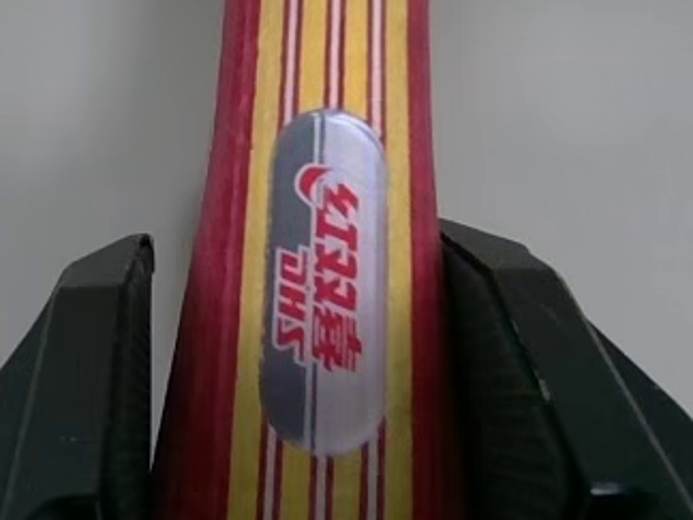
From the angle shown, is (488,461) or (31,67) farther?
(31,67)

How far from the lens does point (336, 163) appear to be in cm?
8.6

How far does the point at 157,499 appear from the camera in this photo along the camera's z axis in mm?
77

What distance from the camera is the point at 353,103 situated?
8.8 cm

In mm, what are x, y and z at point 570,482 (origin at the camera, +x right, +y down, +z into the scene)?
(16, 16, 66)

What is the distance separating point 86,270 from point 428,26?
4.7 centimetres

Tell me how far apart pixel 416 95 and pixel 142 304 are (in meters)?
0.04

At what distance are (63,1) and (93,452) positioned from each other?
0.253 feet

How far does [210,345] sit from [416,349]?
0.063ft

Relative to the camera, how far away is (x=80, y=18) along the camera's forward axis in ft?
0.38

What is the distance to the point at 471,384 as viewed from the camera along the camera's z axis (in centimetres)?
8.1

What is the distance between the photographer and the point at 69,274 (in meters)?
0.08

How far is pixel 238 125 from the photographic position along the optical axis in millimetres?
86

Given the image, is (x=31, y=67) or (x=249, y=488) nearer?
(x=249, y=488)

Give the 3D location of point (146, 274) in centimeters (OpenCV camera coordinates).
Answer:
(-2.1, 0.2, 8.8)

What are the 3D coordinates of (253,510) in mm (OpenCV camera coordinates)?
(-8, 22, 76)

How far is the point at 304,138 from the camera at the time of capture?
0.09 metres

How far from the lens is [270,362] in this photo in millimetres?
79

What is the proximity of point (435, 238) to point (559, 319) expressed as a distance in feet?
0.05

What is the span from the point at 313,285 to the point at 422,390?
14mm
